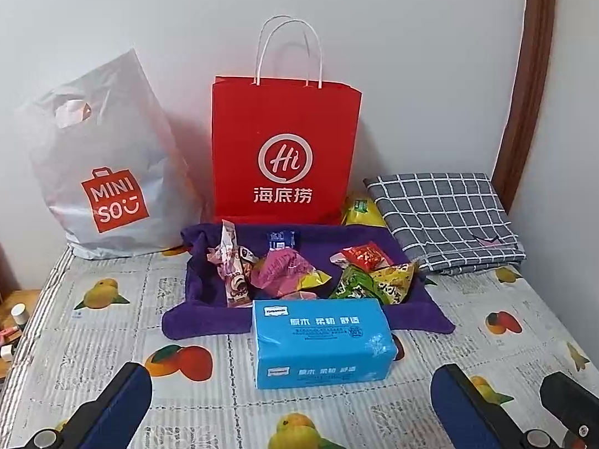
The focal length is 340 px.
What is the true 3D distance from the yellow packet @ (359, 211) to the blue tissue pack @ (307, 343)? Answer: I get 349 mm.
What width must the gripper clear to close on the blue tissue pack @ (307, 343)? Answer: Maybe 98 mm.
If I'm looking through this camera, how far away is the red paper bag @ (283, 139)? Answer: About 486 mm from the camera.
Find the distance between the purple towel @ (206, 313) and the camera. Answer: The camera is 401 mm from the purple towel @ (206, 313).
